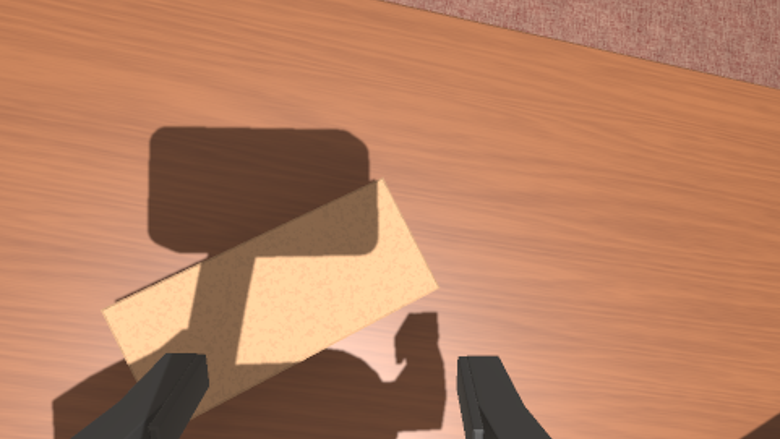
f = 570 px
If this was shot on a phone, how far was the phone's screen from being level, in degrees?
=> 15
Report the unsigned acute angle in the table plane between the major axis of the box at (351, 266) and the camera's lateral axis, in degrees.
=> 28
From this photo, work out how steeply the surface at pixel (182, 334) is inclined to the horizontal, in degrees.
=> 0
